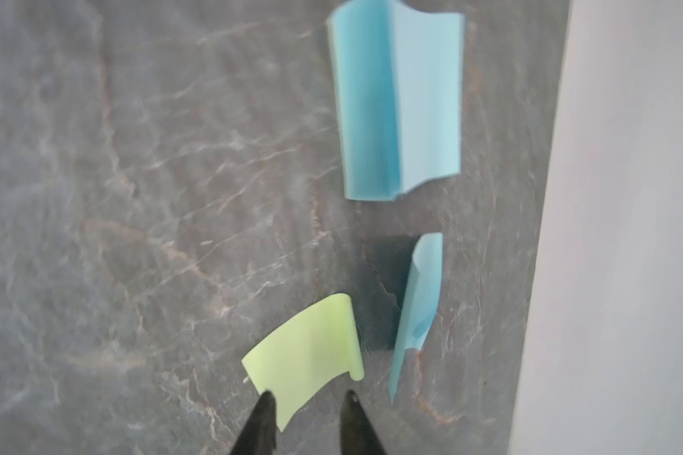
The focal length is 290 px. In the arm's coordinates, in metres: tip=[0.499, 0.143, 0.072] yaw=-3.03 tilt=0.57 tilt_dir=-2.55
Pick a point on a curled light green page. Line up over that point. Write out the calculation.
Curled light green page: pixel (305, 353)
Spot straight below the gripper: (250, 333)
Gap right in the picture ≈ 0.030 m
Gap up in the picture ≈ -0.018 m
Picture right, in the arm's axes = (cos(yaw), sin(yaw)) = (cos(-3.03), sin(-3.03)) = (-0.994, -0.111)
Picture up, in the arm's axes = (-sin(yaw), cos(yaw)) = (0.111, -0.994)
Move = gap right · picture right + gap up · picture up = 0.030 · (-0.994, -0.111) + (-0.018) · (0.111, -0.994) = (-0.032, 0.015) m
New position = tip + move = (0.499, 0.143) + (-0.032, 0.015) = (0.467, 0.158) m
Distance to move = √((-0.032)² + 0.015²) = 0.035 m
Already lined up (within 0.02 m)? 0.035 ≥ 0.02, so no
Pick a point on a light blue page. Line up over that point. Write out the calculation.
Light blue page: pixel (418, 309)
Spot straight below the gripper: (250, 333)
Gap right in the picture ≈ 0.113 m
Gap up in the picture ≈ -0.008 m (as if seen from straight overhead; perspective puts the point's pixel above the landing spot)
Picture right, in the arm's axes = (cos(yaw), sin(yaw)) = (cos(-3.03), sin(-3.03)) = (-0.994, -0.111)
Picture up, in the arm's axes = (-sin(yaw), cos(yaw)) = (0.111, -0.994)
Move = gap right · picture right + gap up · picture up = 0.113 · (-0.994, -0.111) + (-0.008) · (0.111, -0.994) = (-0.113, -0.005) m
New position = tip + move = (0.499, 0.143) + (-0.113, -0.005) = (0.386, 0.138) m
Distance to move = √((-0.113)² + (-0.005)²) = 0.113 m
Already lined up (within 0.02 m)? 0.113 ≥ 0.02, so no
